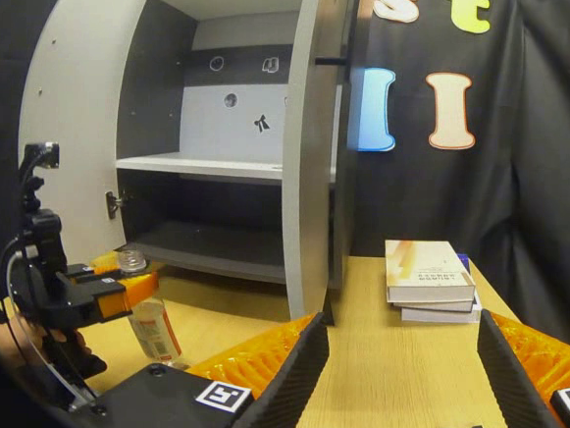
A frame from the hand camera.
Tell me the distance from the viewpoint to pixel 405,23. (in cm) 83.1cm.
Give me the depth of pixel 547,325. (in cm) 64.9cm.
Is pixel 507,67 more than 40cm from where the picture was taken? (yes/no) Yes.
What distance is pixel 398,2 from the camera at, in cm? 81.4cm.
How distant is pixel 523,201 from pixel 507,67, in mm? 587mm.
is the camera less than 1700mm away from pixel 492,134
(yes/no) Yes.
